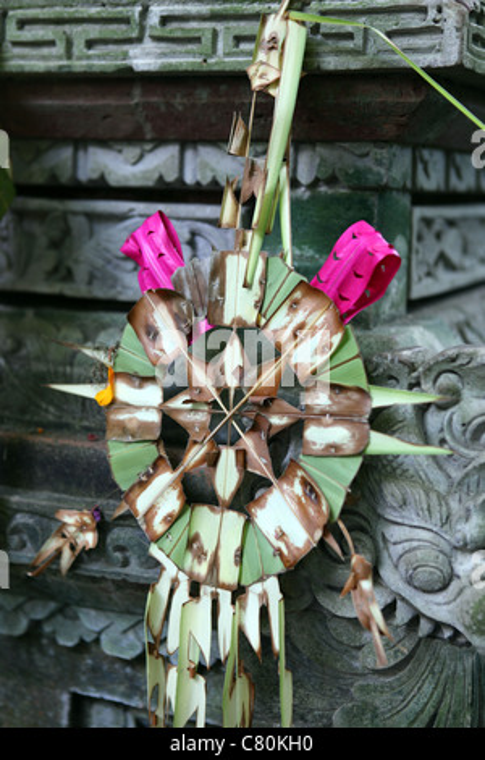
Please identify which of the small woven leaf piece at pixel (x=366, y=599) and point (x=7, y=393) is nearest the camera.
the small woven leaf piece at pixel (x=366, y=599)

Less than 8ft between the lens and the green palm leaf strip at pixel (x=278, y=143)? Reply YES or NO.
YES

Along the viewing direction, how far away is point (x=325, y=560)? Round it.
4ft

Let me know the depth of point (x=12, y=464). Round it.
5ft

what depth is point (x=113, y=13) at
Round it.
5ft

